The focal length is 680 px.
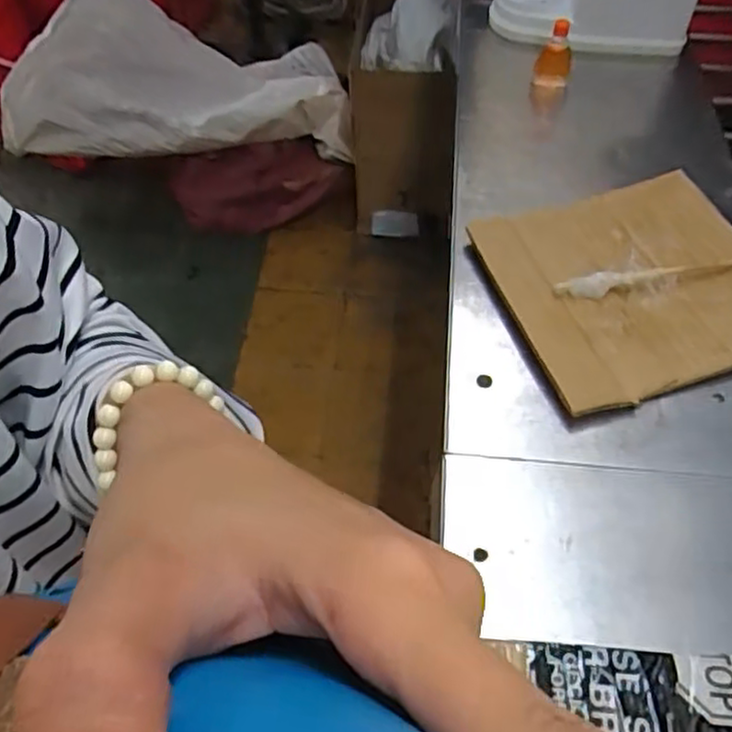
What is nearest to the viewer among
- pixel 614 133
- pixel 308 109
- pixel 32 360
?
pixel 32 360

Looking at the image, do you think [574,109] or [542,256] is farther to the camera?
[574,109]

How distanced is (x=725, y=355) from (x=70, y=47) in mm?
1558

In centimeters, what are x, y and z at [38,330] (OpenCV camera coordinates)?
(-12.4, -1.4, 25.6)

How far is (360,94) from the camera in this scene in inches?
54.45

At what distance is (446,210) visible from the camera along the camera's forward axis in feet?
4.842

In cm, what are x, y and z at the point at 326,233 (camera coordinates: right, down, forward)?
(-9.5, -32.4, 164.8)

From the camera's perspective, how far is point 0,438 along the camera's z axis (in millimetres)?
254

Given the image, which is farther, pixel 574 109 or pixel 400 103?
pixel 400 103

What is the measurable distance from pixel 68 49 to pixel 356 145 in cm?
69.2

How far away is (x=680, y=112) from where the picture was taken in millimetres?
675

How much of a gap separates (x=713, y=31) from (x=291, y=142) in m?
1.064

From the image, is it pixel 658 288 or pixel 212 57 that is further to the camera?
pixel 212 57

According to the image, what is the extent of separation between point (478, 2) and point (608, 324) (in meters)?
0.495

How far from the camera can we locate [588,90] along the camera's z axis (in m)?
0.671

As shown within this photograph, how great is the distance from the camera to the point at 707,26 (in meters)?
0.775

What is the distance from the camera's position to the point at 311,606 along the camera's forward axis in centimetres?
12.7

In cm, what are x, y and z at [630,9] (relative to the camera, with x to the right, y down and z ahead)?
(25.2, -34.0, 64.5)

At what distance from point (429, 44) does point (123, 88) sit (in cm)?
70.6

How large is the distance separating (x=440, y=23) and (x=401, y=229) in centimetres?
44.3

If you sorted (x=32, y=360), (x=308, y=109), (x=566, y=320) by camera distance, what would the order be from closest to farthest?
(x=32, y=360)
(x=566, y=320)
(x=308, y=109)

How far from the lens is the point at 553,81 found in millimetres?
652

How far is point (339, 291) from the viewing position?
1.550m
